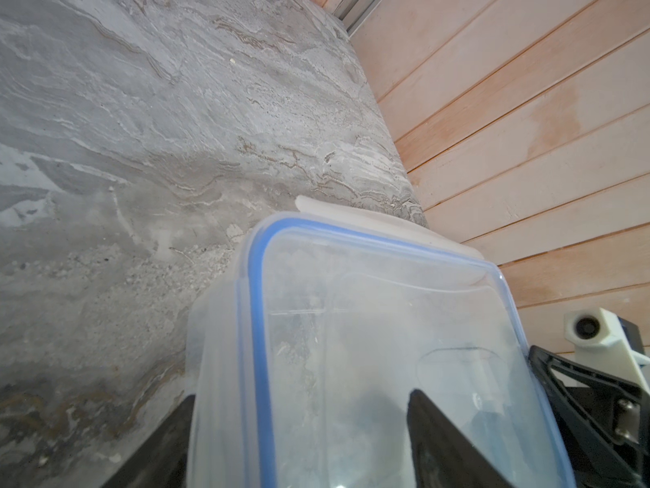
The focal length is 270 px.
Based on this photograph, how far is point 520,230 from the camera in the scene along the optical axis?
0.415 metres

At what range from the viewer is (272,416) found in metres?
0.080

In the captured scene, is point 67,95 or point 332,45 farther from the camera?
point 332,45

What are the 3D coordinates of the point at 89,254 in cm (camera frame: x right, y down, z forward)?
(-10.8, 0.5, 11.7)

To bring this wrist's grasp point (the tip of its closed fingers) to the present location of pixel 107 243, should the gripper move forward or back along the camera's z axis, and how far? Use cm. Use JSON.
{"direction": "forward", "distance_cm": 2.9}

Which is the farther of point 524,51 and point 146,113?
point 524,51

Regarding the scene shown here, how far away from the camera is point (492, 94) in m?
0.397

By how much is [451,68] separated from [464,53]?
0.069 feet

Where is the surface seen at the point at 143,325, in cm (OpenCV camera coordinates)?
(-8.7, 3.6, 12.4)

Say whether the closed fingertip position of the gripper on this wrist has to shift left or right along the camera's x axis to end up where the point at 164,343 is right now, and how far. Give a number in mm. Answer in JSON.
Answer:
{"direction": "left", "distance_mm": 72}

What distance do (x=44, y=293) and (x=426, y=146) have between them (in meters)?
0.478

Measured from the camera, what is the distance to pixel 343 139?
0.314 m

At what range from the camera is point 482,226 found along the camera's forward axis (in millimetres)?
441

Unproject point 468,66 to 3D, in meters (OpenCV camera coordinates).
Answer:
(0.199, -0.232, 0.403)

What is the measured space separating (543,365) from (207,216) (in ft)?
0.852

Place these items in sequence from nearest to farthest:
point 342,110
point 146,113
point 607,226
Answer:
point 146,113 < point 342,110 < point 607,226

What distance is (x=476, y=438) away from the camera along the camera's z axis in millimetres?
174

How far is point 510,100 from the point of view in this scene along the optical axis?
388 millimetres

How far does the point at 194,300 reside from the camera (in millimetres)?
143

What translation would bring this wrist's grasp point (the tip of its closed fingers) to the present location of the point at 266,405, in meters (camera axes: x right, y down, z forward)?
(-0.011, -0.007, -0.014)

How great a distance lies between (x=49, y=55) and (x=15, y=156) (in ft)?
0.192

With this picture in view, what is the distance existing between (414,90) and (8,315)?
504 millimetres

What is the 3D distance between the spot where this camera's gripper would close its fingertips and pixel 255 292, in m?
0.041

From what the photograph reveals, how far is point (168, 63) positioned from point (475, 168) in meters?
0.412

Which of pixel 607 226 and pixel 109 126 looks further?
pixel 607 226

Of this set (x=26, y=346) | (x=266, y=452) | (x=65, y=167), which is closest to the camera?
(x=266, y=452)

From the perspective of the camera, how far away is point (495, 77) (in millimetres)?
391
